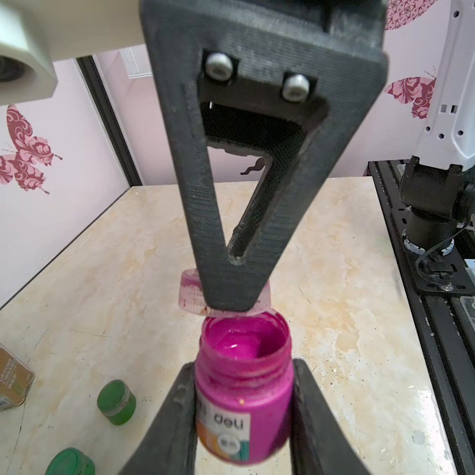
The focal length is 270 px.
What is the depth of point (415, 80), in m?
0.612
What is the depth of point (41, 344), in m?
0.425
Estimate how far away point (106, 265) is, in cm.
55.8
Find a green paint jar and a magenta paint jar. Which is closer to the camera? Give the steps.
Green paint jar: pixel (115, 401), depth ≈ 30.0 cm
Magenta paint jar: pixel (242, 367), depth ≈ 7.1 cm
Comparison: 7.1 < 30.0
Closer to the camera: magenta paint jar
